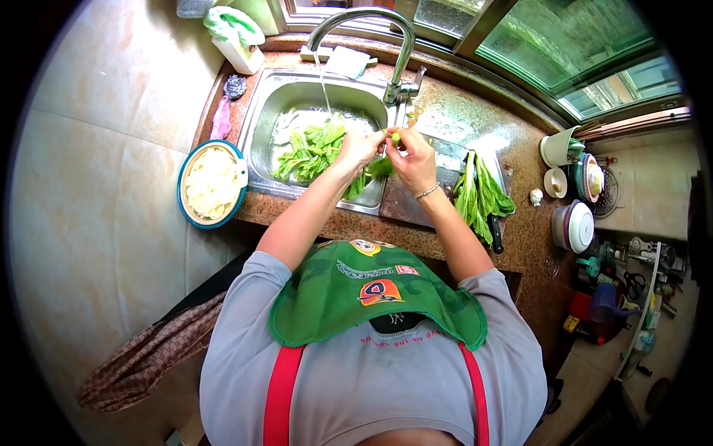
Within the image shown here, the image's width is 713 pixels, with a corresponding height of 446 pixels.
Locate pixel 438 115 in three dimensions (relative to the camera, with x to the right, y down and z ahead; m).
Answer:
(0.229, -0.320, 0.569)

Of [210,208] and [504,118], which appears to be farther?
[504,118]

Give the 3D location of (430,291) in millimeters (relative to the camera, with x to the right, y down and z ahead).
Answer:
(97, 87, 286)

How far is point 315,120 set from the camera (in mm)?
701

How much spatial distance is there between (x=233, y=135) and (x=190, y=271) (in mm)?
453

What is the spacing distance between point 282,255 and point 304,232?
0.166 ft

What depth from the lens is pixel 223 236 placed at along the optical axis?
0.833 meters

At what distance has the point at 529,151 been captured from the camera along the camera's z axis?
1.916 ft

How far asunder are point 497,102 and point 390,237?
57.0 cm

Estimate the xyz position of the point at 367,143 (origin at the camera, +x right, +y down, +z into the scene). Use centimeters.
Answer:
(1.5, -14.0, 36.7)

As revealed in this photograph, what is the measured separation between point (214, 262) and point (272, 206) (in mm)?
421

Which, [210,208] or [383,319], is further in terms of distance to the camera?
[210,208]

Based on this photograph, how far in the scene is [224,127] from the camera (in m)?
0.525

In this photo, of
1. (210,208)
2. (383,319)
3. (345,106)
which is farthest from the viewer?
(345,106)

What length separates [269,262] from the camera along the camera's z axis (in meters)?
0.322

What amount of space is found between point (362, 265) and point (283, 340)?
20.4cm

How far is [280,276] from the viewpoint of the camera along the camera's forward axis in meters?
0.326

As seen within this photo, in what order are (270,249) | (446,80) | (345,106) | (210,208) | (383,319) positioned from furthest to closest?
(345,106), (446,80), (210,208), (270,249), (383,319)

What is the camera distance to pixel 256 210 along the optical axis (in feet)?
1.882

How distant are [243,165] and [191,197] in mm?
190

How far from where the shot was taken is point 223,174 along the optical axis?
48.6cm

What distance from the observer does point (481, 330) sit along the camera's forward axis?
221 millimetres
